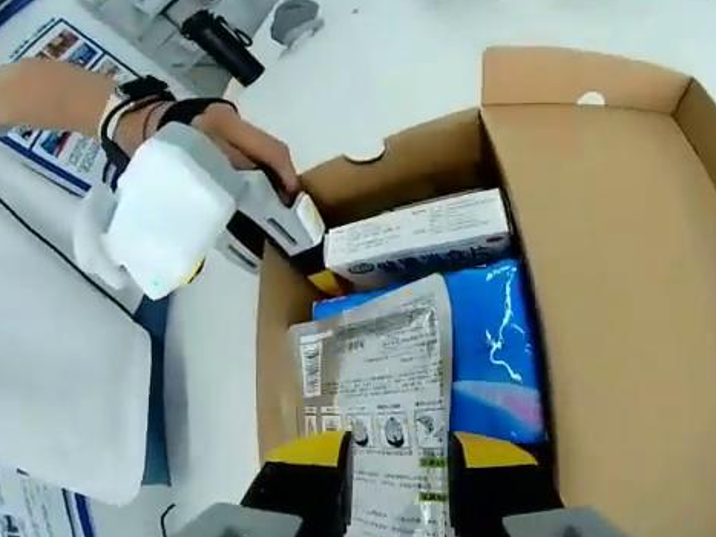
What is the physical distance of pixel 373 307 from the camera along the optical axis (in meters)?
0.184

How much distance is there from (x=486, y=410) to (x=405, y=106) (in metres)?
0.310

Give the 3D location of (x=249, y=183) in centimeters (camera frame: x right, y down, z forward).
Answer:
(-6.0, -4.7, 16.7)

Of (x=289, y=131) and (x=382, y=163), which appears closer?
(x=382, y=163)

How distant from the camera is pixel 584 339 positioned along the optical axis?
0.330ft

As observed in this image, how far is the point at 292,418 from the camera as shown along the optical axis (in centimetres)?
18.2

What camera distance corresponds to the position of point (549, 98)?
148 mm

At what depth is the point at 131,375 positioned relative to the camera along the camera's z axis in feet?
1.089

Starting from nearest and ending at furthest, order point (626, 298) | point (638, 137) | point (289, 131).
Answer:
point (626, 298), point (638, 137), point (289, 131)

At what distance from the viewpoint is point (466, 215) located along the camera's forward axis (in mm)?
169

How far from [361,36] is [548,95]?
0.445m

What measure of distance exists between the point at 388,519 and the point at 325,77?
1.745ft

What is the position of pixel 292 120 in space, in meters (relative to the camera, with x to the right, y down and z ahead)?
(-0.099, -0.215, 0.430)

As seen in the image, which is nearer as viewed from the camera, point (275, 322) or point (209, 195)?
point (209, 195)

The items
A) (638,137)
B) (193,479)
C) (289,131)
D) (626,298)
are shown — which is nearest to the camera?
(626,298)

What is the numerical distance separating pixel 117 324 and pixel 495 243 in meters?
0.447

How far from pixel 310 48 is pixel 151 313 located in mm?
552

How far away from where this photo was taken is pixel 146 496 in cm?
30.2

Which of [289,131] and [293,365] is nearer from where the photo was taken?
[293,365]

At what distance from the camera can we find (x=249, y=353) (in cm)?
29.7

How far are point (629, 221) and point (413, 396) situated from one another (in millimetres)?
139

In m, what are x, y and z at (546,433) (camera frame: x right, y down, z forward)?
(0.086, 0.076, 0.117)

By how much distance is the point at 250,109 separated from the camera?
531 millimetres
